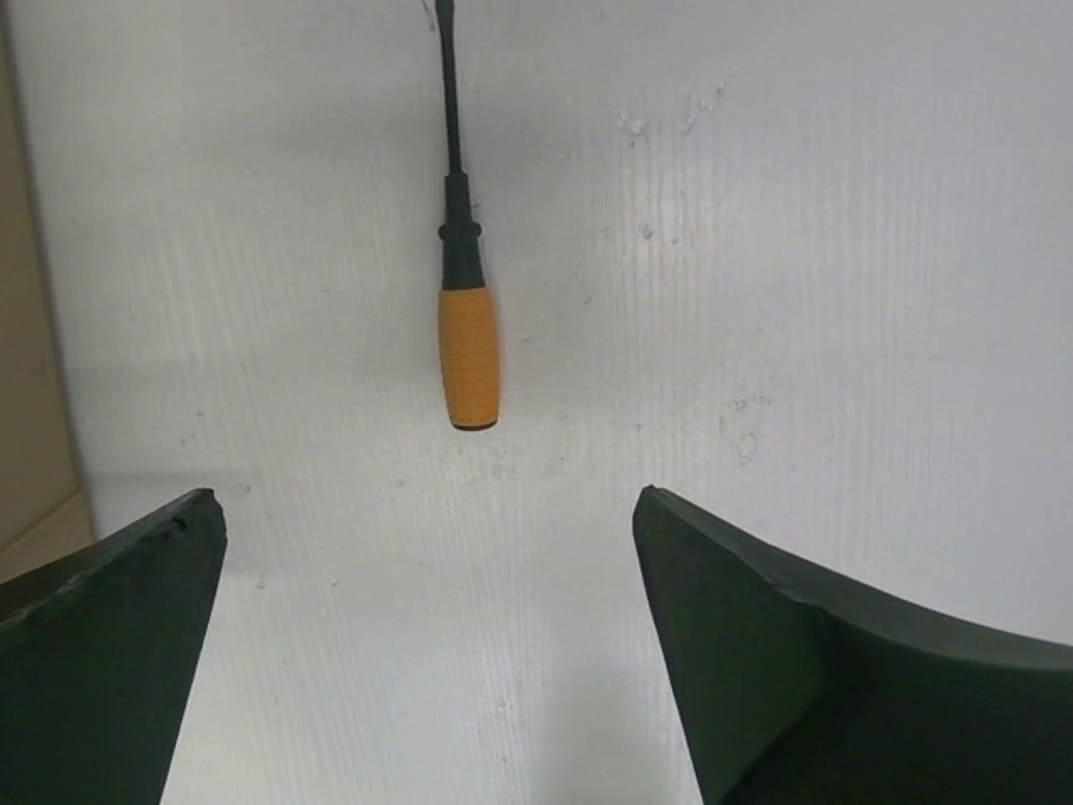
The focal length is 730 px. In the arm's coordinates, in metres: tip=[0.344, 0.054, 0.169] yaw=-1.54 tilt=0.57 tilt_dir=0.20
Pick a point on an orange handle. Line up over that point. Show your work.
Orange handle: at (468, 306)
Where the gripper would land: (471, 348)
Gap right in the picture ≈ -0.002 m
Gap up in the picture ≈ 0.016 m
Picture right, in the arm's axes = (cos(yaw), sin(yaw)) = (cos(-1.54), sin(-1.54)) = (0.031, -1.000)
Picture up, in the arm's axes = (-sin(yaw), cos(yaw)) = (1.000, 0.031)
Move = gap right · picture right + gap up · picture up = -0.002 · (0.031, -1.000) + 0.016 · (1.000, 0.031) = (0.016, 0.002) m
Target = tip + move = (0.344, 0.054) + (0.016, 0.002) = (0.360, 0.056) m
Length of the move = √(0.016² + 0.002²) = 0.016 m
Lined up before moving (within 0.02 m)? 0.016 < 0.02, so yes
